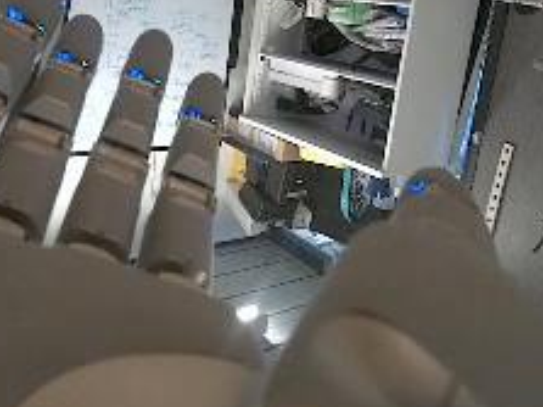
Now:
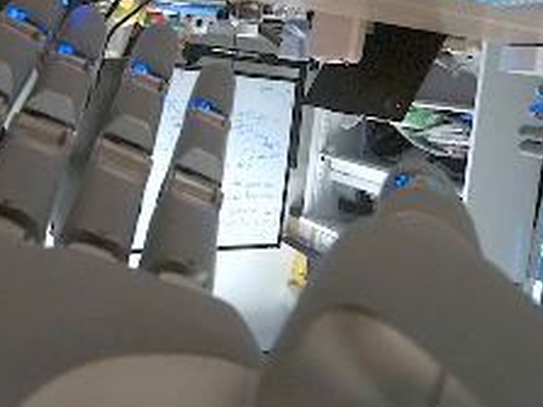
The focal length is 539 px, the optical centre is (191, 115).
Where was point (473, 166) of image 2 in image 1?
[407, 61]
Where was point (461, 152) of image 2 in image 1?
[396, 46]
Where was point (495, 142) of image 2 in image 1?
[436, 27]
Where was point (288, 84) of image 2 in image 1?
out of view
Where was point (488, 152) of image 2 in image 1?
[421, 45]
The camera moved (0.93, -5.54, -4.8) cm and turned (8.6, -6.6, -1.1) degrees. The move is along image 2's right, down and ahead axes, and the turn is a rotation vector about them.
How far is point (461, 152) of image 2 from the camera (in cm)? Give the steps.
In image 1: (396, 46)
Lens distortion: small, but non-square pixels can throw off triangulation
Estimated depth ≈ 221.0 cm
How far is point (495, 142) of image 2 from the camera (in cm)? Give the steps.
In image 1: (436, 27)
Lens distortion: small, but non-square pixels can throw off triangulation
Estimated depth ≈ 210.2 cm
